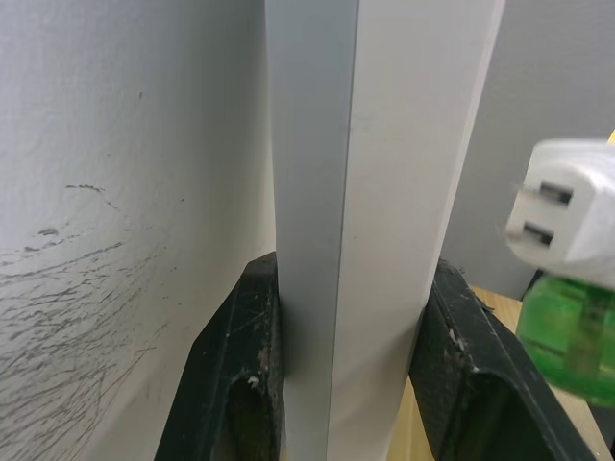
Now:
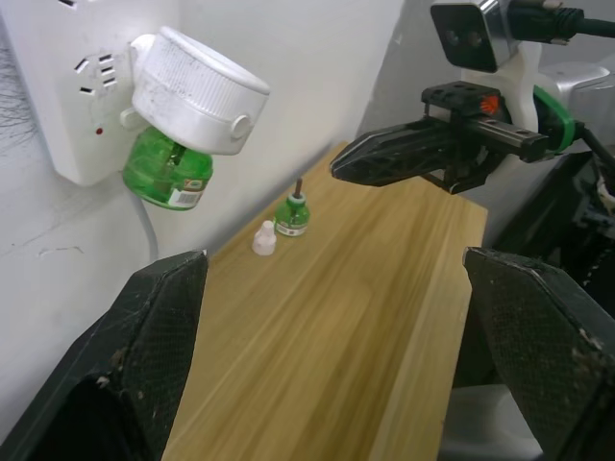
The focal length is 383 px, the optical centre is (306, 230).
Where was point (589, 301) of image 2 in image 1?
on the gripper
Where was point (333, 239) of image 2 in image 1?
hidden
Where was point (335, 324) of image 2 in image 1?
out of view
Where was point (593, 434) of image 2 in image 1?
on the gripper
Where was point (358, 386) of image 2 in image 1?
out of view
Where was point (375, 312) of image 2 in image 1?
out of view
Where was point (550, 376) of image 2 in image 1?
on the gripper
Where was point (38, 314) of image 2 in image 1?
out of view
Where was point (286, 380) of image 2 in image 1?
out of view
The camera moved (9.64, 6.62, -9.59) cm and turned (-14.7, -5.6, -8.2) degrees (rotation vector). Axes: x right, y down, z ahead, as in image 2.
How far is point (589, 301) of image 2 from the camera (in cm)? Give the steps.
Same point in image 1: it moves with the camera, so can't triangulate
Depth ~ 6.8 cm
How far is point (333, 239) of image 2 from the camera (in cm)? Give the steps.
Same point in image 1: hidden, so can't triangulate
Depth ~ 46.7 cm
